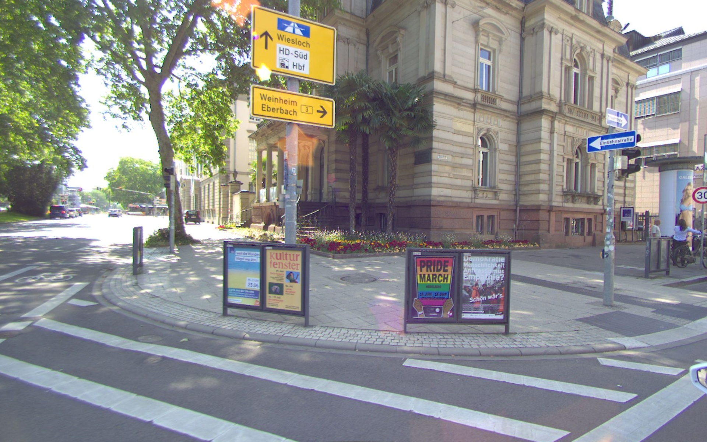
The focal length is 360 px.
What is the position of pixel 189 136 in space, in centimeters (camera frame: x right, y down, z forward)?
(-1064, -532, 2308)

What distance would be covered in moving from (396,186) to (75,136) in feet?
126

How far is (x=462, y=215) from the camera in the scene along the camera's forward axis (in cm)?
1734

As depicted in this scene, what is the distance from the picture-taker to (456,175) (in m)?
17.1

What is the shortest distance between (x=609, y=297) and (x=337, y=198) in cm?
1438

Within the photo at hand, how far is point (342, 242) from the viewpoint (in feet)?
42.0

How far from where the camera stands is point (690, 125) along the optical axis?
31601 mm

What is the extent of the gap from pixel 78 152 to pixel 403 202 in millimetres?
39781

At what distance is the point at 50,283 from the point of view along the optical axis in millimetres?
7257

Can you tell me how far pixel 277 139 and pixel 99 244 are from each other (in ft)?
34.2

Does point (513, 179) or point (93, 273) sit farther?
point (513, 179)

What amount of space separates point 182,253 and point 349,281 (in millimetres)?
7043

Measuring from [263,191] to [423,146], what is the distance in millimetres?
11388

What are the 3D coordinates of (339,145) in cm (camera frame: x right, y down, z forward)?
(-93, -417, 2011)

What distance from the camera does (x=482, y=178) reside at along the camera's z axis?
62.2 feet

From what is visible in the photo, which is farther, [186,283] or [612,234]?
[612,234]

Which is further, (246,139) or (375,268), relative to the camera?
(246,139)

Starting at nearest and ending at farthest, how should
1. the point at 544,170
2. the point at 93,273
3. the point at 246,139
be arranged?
the point at 93,273, the point at 544,170, the point at 246,139

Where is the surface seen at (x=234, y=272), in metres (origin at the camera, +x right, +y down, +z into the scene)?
(-1.85, 0.72, 5.50)

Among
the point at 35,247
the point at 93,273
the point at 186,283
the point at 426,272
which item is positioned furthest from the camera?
the point at 35,247

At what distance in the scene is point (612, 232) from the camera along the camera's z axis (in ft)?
81.9

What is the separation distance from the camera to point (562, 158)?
63.5 ft

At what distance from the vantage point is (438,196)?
1647cm
